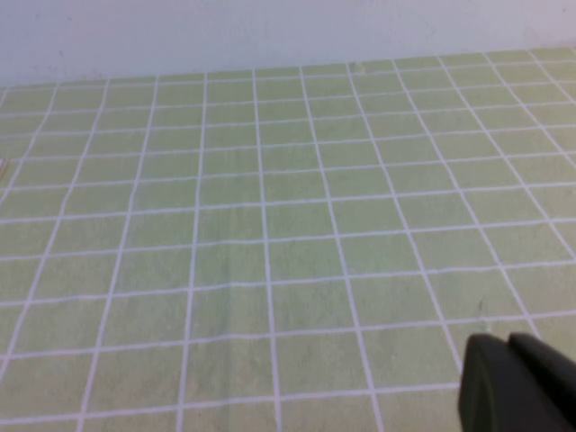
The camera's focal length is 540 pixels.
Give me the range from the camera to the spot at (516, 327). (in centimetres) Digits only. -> 30.6
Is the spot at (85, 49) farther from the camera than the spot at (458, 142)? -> yes
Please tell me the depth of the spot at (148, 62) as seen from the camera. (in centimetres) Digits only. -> 55.2
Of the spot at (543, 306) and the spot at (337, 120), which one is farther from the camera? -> spot at (337, 120)
